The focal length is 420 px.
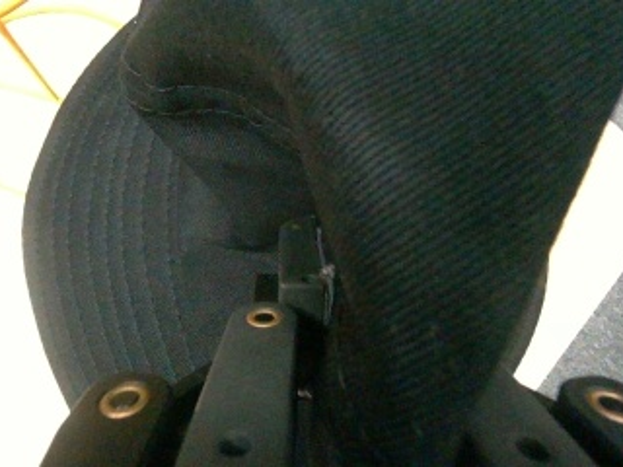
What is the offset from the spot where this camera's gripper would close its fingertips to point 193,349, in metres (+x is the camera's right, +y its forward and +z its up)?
(-0.041, 0.030, -0.033)

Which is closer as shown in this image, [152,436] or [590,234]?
[152,436]

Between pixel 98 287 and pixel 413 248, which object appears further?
pixel 98 287

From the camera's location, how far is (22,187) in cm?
29.5

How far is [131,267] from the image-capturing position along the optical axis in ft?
0.489

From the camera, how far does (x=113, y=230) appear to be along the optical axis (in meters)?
0.152

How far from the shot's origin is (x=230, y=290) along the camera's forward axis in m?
0.148

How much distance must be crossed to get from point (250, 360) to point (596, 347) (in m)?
1.250

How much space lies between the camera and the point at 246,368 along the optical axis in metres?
0.065

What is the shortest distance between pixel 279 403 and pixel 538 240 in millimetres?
39

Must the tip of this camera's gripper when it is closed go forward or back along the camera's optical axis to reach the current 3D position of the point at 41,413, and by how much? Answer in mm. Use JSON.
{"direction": "forward", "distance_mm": 160}

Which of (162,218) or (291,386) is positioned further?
(162,218)

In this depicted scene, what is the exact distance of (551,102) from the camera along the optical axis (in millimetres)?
52

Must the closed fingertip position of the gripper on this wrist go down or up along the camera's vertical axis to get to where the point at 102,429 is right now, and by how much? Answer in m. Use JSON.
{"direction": "down", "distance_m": 0.019}

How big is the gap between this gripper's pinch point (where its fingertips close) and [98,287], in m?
0.084

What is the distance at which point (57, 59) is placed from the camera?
31.7 centimetres

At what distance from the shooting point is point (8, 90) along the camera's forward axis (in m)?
0.304

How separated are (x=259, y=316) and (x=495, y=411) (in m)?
0.042

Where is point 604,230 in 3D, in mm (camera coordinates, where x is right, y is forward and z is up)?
(254, 387, 3)

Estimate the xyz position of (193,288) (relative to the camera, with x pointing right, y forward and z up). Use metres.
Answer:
(-0.042, 0.149, -0.020)

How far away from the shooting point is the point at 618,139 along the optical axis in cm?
40.8

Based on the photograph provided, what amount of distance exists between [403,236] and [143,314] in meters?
0.119

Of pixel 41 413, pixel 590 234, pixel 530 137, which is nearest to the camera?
pixel 530 137

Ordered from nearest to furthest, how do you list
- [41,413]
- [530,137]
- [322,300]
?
[530,137], [322,300], [41,413]

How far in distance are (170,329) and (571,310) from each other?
0.345m

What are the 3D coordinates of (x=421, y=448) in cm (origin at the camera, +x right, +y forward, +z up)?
(1.5, 5.9, -3.0)

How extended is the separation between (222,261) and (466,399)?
0.109 metres
